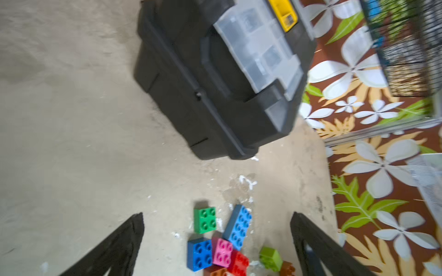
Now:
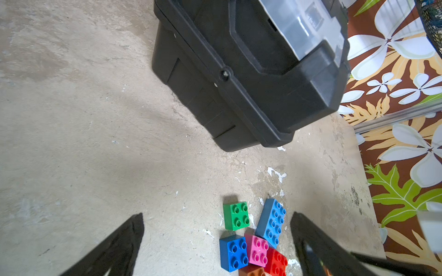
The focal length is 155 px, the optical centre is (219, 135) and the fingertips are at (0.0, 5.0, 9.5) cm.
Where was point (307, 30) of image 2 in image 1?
[263, 70]
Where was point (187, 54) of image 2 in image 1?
[165, 72]
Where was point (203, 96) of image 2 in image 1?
[181, 107]
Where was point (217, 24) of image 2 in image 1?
[191, 53]
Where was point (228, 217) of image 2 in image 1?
[196, 221]
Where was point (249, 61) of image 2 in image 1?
[218, 88]
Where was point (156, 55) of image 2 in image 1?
[138, 66]
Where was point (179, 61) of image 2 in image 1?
[159, 75]
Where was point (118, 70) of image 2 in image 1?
[99, 76]
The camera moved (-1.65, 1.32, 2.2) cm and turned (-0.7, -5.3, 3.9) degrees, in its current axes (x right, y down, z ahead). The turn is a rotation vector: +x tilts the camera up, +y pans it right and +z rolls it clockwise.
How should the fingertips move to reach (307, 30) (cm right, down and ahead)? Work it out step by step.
Match in image 1: (263, 70)
Lens distortion: small
With the camera's turn undone = (263, 70) rotated by (0.7, 5.3, -3.9) degrees = (274, 62)
Disparity in x = 274 - 307 = -33 px
Pixels from centre = 274 - 219 = 55 px
Depth = (focal length * move right - pixels from centre * move ahead) / disparity = (155 * (-1.65) - 55 * 2.2) / (-33) = (-255.75 - 121) / (-33) = -376.75 / (-33) = 11.4 cm
Right of the camera: about 6.5 cm
Down from the camera: about -7.2 cm
From the fingertips = (right, down, depth) - fingertips = (6.5, -7.2, 11.4) - (0.0, 5.0, 9.5) = (6.5, -12.2, 1.9) cm
Between the fingers? no
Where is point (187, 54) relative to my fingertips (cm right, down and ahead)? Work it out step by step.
Match in image 1: (165, 72)
Lens distortion: small
With the camera's turn undone = (165, 72) rotated by (0.7, 5.3, -3.9) degrees = (176, 75)
Disparity in y = 75 - 54 = 21 px
Pixels from centre = 75 - 135 = -60 px
Depth = (focal length * move down - pixels from centre * move ahead) / disparity = (155 * 1.32 - (-60) * 2.2) / 21 = (204.6 - (-132)) / 21 = 336.6 / 21 = 16.0 cm
Right of the camera: about -3.3 cm
Down from the camera: about -7.8 cm
From the fingertips = (right, down, depth) - fingertips = (-3.3, -7.8, 16.0) - (0.0, 5.0, 9.5) = (-3.3, -12.8, 6.5) cm
Between the fingers? no
